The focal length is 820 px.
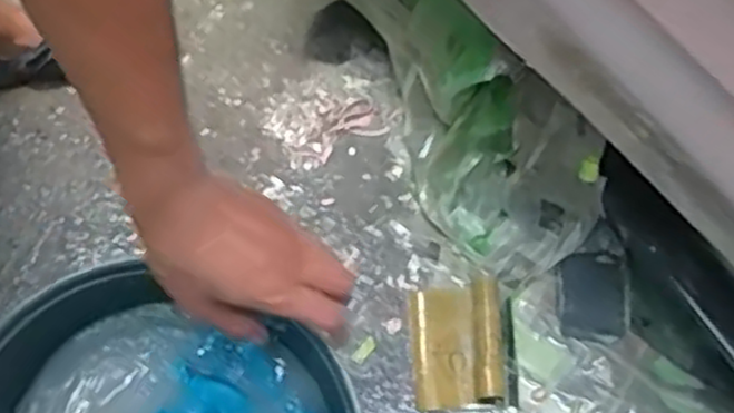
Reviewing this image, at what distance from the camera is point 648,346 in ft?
3.108

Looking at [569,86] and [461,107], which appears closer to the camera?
[569,86]

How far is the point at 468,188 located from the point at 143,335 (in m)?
0.460

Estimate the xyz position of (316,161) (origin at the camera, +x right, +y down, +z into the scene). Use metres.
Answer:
(-0.064, -0.054, 1.013)

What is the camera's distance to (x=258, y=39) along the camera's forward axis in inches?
42.40

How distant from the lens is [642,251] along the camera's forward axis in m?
0.973

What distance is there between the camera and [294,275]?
1.675ft

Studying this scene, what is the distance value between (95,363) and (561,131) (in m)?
0.489

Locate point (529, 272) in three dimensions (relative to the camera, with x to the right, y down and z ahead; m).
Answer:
(0.183, 0.077, 0.956)

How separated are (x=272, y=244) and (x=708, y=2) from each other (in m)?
0.292

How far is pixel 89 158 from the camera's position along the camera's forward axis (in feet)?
3.267

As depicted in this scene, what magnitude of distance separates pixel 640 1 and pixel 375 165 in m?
0.491

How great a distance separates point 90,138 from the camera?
1012 millimetres

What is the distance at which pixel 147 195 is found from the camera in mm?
450

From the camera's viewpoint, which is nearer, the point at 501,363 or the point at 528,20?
the point at 528,20

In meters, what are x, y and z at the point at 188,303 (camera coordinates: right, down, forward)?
(-0.112, 0.061, 0.499)

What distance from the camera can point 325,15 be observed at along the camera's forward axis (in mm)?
1086

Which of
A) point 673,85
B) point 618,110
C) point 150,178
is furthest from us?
point 618,110

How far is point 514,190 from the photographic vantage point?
0.961m

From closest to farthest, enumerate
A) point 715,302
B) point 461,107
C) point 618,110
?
point 618,110, point 715,302, point 461,107

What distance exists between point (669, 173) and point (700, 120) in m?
0.090

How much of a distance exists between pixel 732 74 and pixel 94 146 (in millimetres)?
742

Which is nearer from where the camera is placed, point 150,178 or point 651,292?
point 150,178
